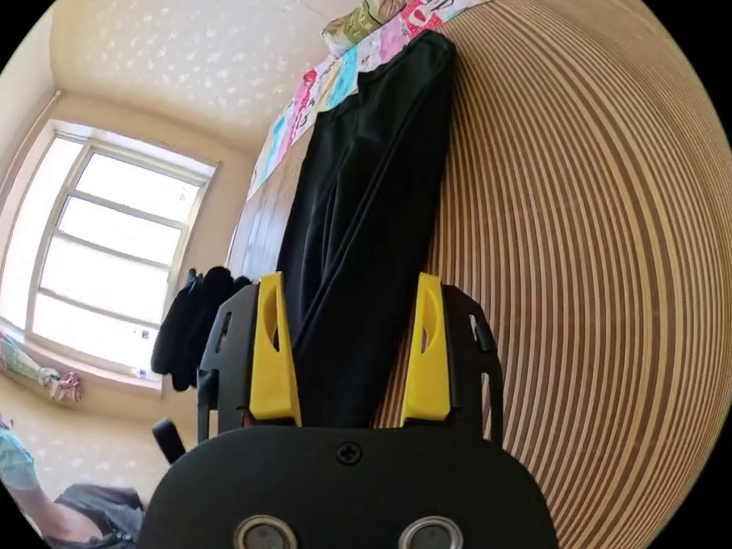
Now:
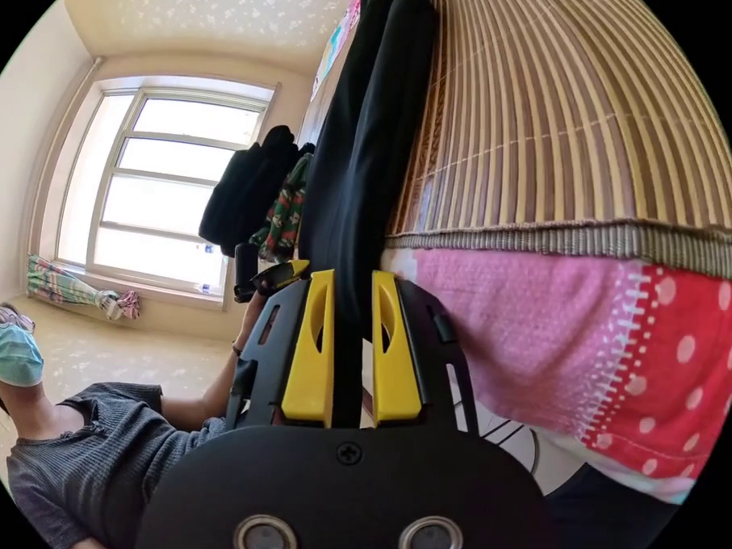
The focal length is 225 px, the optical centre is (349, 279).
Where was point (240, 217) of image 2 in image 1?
[188, 358]
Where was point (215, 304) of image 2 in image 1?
[153, 392]
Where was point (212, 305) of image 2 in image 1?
[151, 392]
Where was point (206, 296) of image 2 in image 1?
[144, 382]
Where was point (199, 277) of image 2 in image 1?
[136, 362]
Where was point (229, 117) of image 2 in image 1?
[169, 190]
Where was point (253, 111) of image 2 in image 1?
[193, 184]
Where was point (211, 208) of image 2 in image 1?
[159, 347]
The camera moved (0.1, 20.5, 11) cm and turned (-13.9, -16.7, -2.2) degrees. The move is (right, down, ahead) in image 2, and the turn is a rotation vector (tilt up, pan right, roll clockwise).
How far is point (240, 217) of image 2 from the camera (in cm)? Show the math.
Same point in image 1: (188, 358)
Lens distortion: too large to triangulate
Estimated depth ~ 49.4 cm
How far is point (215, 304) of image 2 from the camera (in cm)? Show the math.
Same point in image 1: (153, 392)
Lens distortion: too large to triangulate
Estimated depth ~ 140.4 cm
